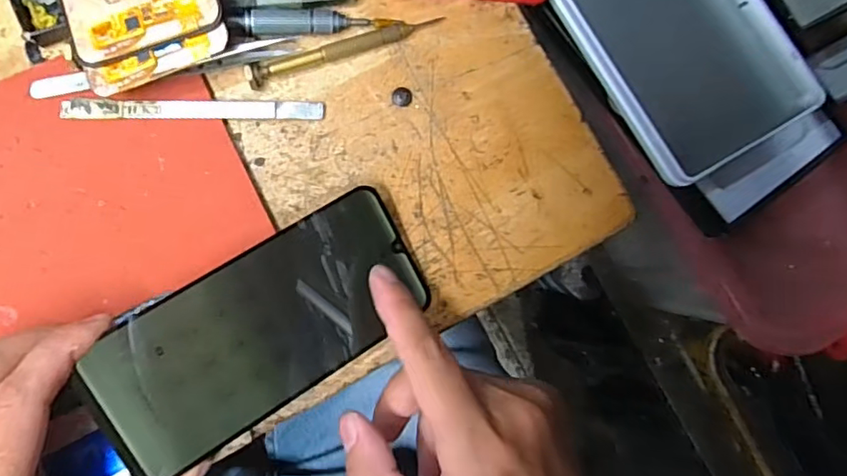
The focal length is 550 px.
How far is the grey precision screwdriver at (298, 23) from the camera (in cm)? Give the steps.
Edges: (227, 24), (370, 21)
Physical span parallel to the image plane ~ 7.4 cm
Span in the image = sqrt((370 - 227)**2 + (24 - 21)**2) = 143 px
Depth = focal length * physical span / span in the image = 550 * 7.4 / 143 = 28.5 cm
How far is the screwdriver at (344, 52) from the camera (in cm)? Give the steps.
Edges: (248, 81), (441, 16)
Physical span parallel to the image plane ~ 10.7 cm
Span in the image = sqrt((441 - 248)**2 + (81 - 16)**2) = 204 px
Depth = focal length * physical span / span in the image = 550 * 10.7 / 204 = 28.8 cm
